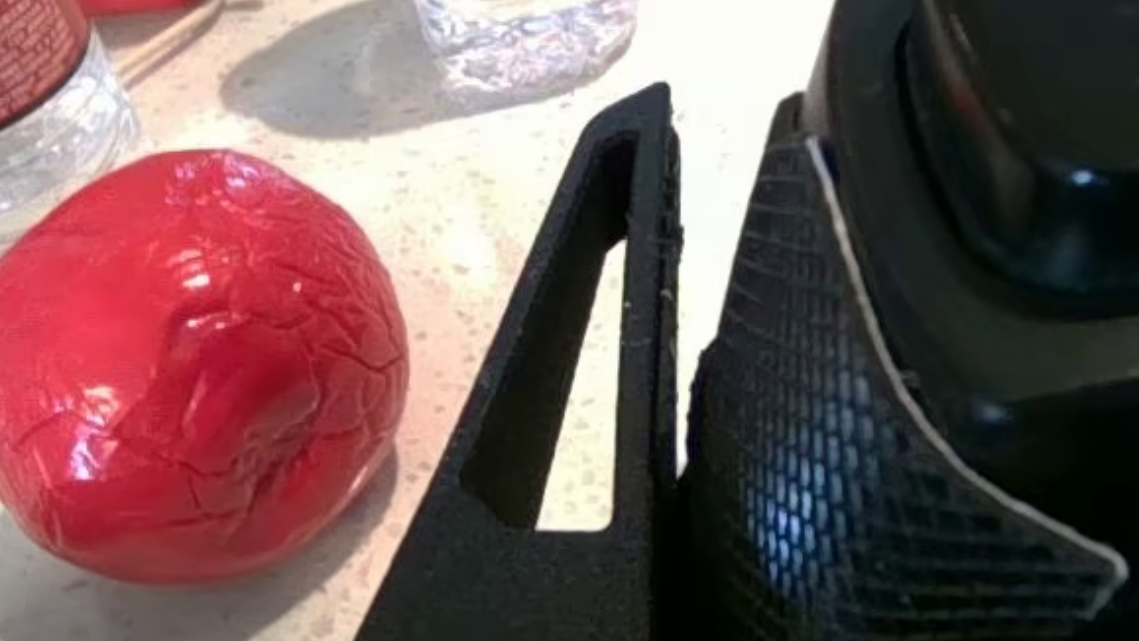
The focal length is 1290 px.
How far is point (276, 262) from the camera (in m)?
0.228
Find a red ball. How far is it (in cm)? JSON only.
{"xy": [181, 327], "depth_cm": 21.6}
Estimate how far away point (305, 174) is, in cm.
34.8
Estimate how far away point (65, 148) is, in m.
0.284
